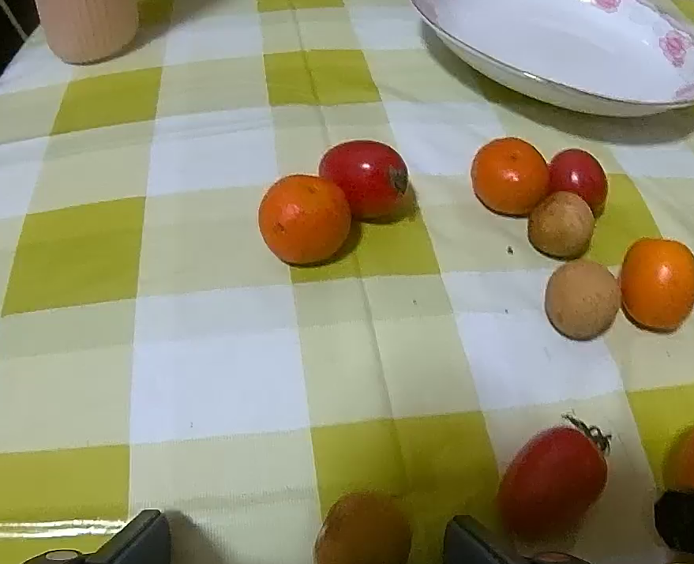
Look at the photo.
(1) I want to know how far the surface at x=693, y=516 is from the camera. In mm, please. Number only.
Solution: 131
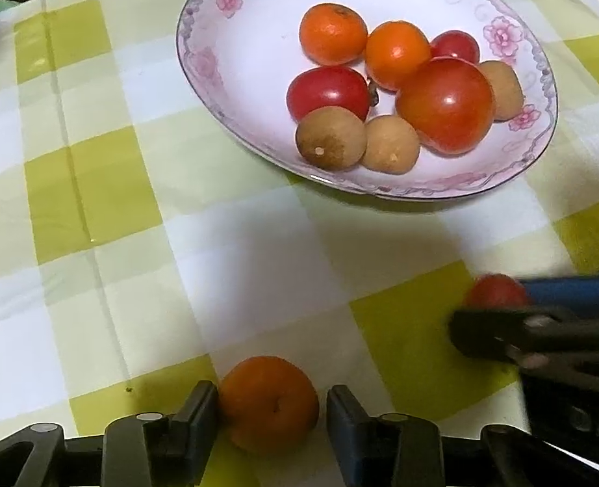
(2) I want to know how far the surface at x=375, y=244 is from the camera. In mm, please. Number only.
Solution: 195
